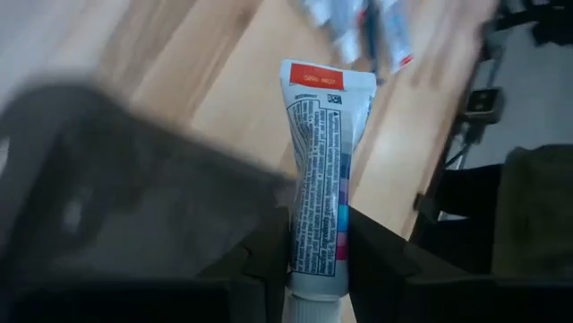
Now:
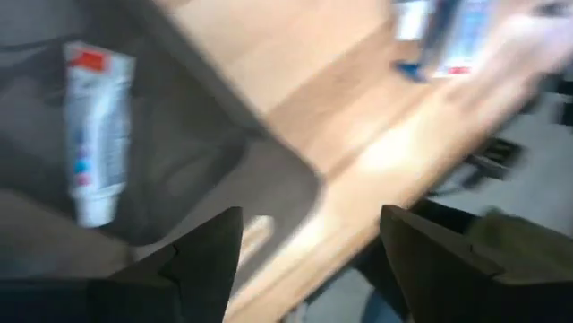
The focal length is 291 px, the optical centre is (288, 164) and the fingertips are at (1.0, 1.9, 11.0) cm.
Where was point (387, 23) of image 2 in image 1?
[332, 58]
